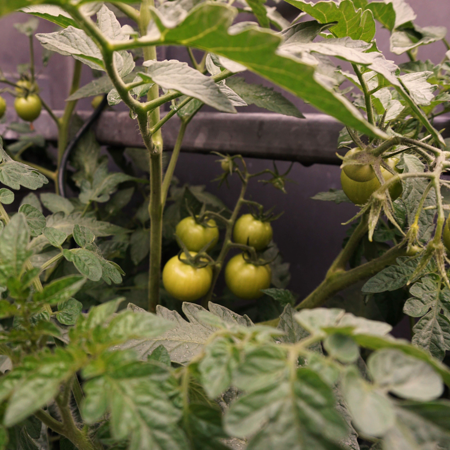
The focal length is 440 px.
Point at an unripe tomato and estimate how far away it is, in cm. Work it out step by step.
Position in the image: (368, 186)
Endpoints: (342, 189), (400, 182)
Span in the image = √((400 - 342)² + (189 - 182)²) = 58 px
True span ≈ 3.9 cm
Depth = focal length × true span / span in the image = 440 × 3.9 / 58 = 29.6 cm
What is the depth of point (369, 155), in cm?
26.9
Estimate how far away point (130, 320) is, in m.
0.199
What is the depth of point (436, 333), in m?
0.265
